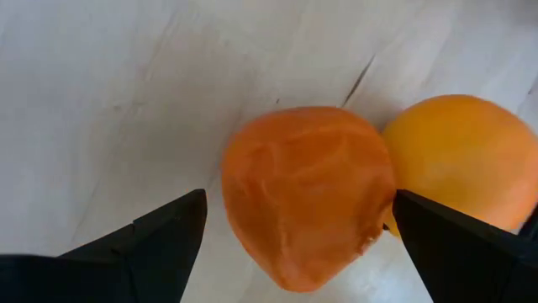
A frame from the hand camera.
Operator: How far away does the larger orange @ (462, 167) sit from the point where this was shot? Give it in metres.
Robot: 0.124m
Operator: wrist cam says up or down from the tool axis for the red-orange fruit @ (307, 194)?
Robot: up
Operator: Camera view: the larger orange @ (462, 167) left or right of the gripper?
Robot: right
